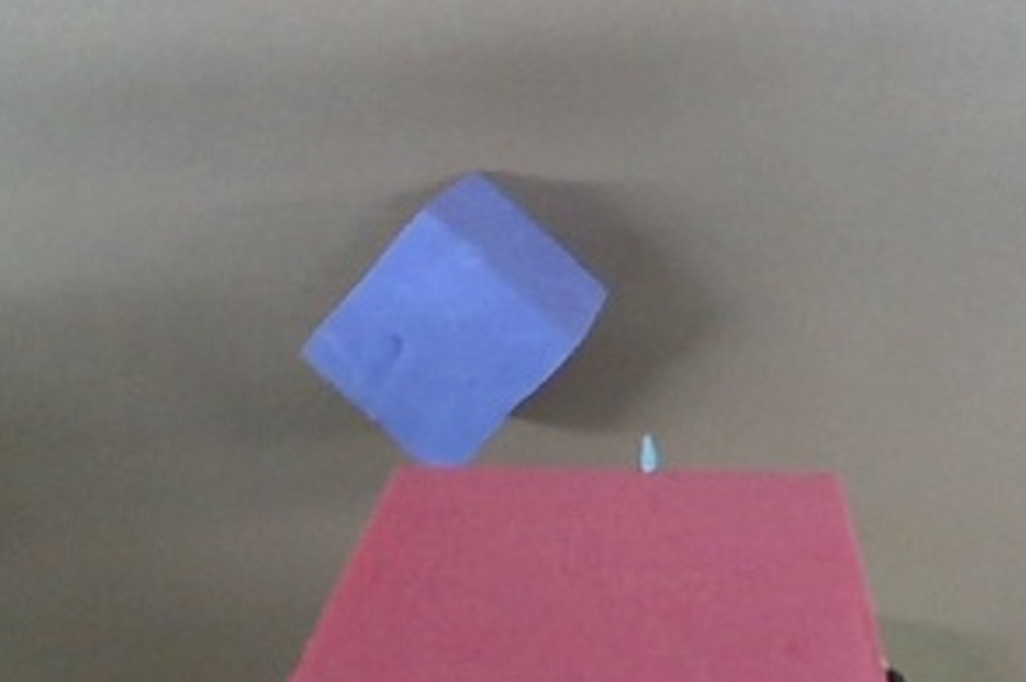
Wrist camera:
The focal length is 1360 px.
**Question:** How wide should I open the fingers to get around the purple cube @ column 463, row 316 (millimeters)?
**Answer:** 74 millimeters.

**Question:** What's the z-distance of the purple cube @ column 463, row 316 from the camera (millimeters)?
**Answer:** 382 millimeters.

